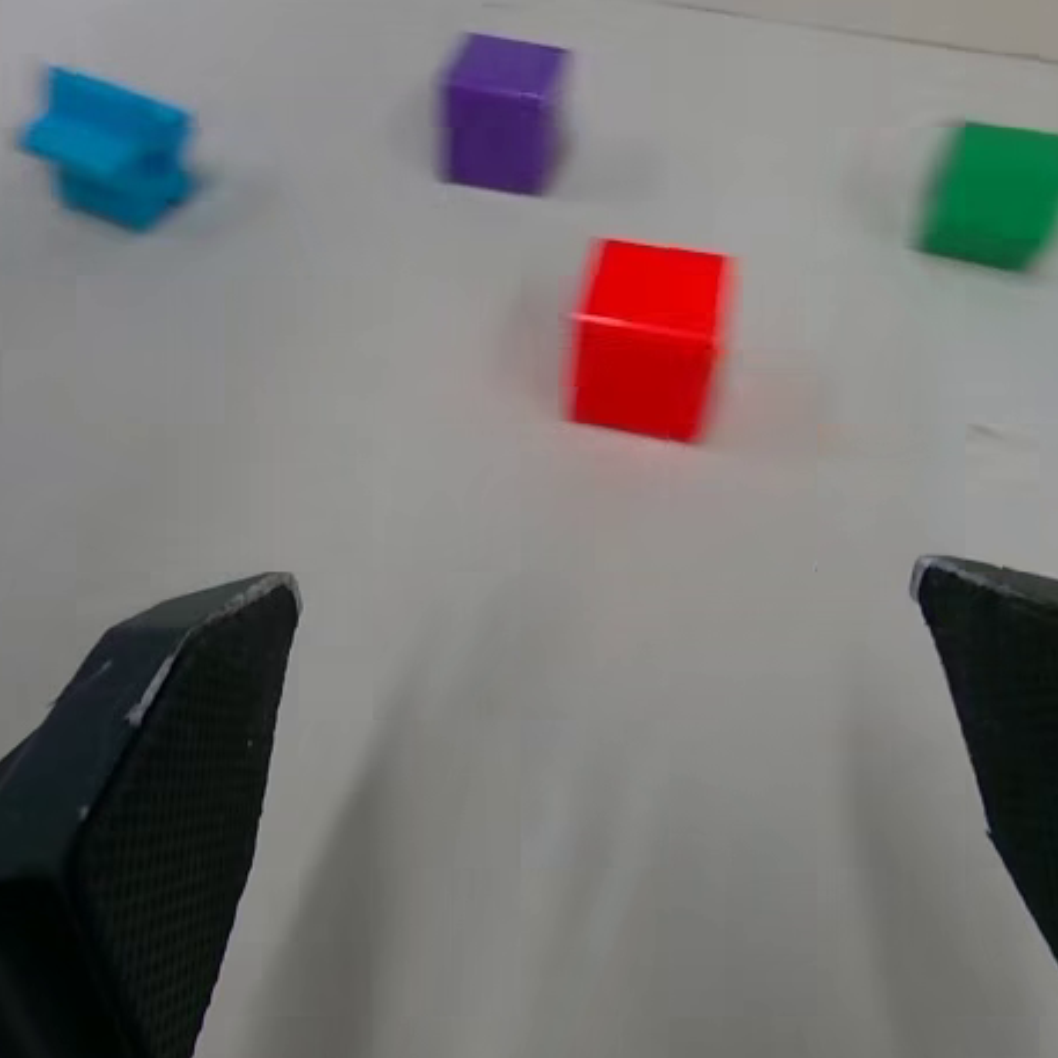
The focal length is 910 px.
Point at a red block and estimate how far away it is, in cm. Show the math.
Location: (651, 336)
Edges: (634, 433), (660, 245)
Span in the image = √((660 − 634)² + (433 − 245)²) = 190 px
Real span ≈ 4.0 cm
Distance from the camera = focal length × real span ÷ span in the image = 910 × 4.0 ÷ 190 = 19.2 cm
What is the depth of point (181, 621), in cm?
7.6
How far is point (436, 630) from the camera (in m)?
0.163
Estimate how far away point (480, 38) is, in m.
0.249
